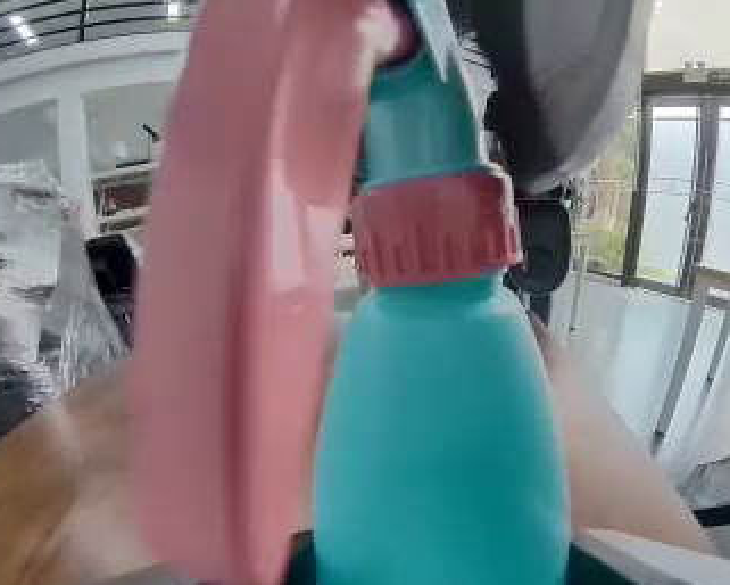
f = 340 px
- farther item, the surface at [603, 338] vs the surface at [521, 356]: the surface at [603, 338]
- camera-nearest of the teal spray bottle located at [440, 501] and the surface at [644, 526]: the teal spray bottle located at [440, 501]
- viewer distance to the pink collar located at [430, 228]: 7.8cm
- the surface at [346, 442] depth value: 8.0cm
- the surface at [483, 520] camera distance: 6.3cm
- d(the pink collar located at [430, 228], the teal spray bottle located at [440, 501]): 6.2cm
